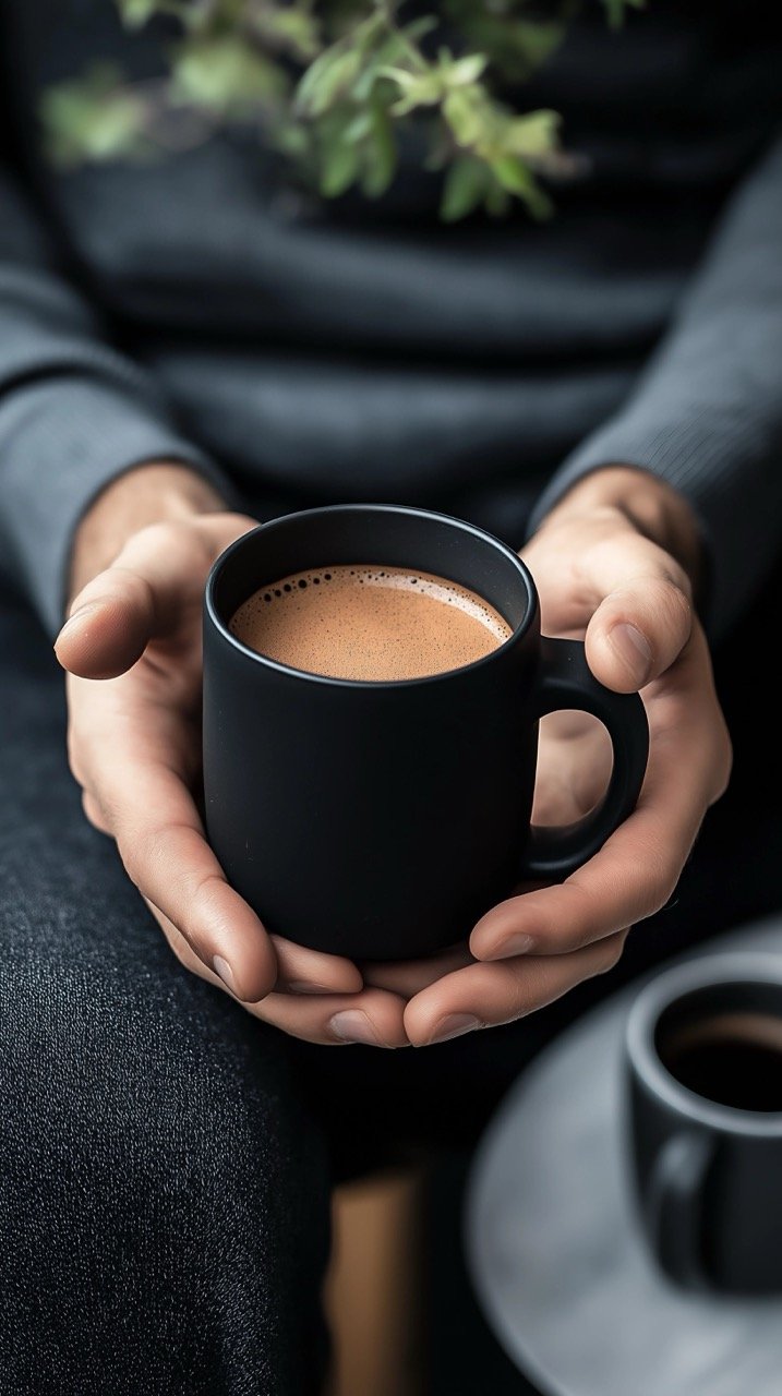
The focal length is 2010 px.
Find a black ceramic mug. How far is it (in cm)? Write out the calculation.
Position in the image: (393, 753)
Edges: (343, 506), (434, 950)
Size in pixels = sqrt((434 - 343)^2 + (950 - 506)^2) = 453 px
Real size ≈ 11.3 cm
Distance = focal length * real size / size in pixels = 2010 * 11.3 / 453 = 50.1 cm
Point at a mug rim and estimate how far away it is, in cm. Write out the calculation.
Position in the image: (369, 509)
Edges: (204, 593), (537, 593)
Size in pixels = 537 - 204 = 333 px
Real size ≈ 8.5 cm
Distance = focal length * real size / size in pixels = 2010 * 8.5 / 333 = 51.3 cm
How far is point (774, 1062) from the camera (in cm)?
61.9
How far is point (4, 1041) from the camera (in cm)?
56.3
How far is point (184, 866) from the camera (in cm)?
53.4
